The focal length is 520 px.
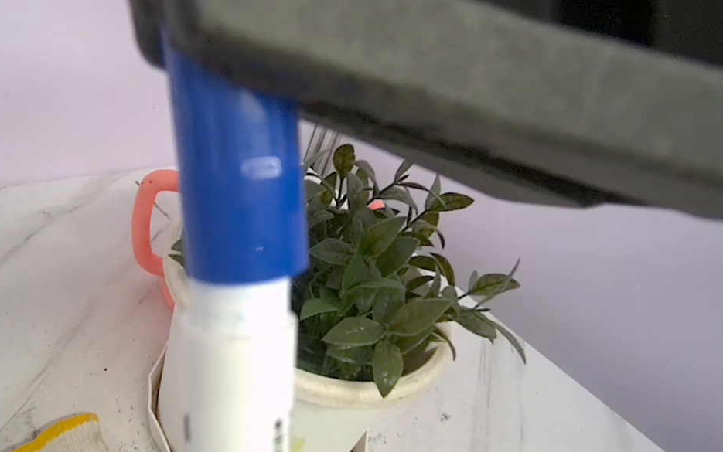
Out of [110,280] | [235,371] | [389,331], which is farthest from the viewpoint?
[110,280]

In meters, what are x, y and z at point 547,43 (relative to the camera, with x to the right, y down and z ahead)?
(0.016, -0.015, 0.055)

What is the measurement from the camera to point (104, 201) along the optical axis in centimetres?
49.9

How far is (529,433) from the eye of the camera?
498 mm

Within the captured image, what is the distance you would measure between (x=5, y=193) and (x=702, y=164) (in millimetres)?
532

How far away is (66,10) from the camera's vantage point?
16.68 inches

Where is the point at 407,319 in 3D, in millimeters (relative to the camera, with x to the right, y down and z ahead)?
(17, 37, 226)

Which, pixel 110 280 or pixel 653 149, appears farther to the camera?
pixel 110 280

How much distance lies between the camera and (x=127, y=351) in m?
0.367

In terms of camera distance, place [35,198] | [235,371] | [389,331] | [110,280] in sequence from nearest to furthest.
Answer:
1. [235,371]
2. [389,331]
3. [110,280]
4. [35,198]

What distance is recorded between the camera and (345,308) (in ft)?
0.796

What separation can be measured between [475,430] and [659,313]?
0.839ft

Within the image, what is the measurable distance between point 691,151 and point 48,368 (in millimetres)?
377

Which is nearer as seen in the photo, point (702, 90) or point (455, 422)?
point (702, 90)

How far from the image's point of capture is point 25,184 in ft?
1.526

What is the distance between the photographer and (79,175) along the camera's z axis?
0.512 metres

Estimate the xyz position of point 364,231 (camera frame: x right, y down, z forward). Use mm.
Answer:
(-1, 3, 245)

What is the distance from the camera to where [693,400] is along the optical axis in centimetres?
60.4

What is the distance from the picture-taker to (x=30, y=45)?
1.346ft

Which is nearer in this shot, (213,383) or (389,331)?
(213,383)

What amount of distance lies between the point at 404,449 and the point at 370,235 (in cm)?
24.1

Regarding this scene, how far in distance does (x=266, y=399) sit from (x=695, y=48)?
0.204ft

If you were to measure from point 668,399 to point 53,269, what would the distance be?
2.040 feet
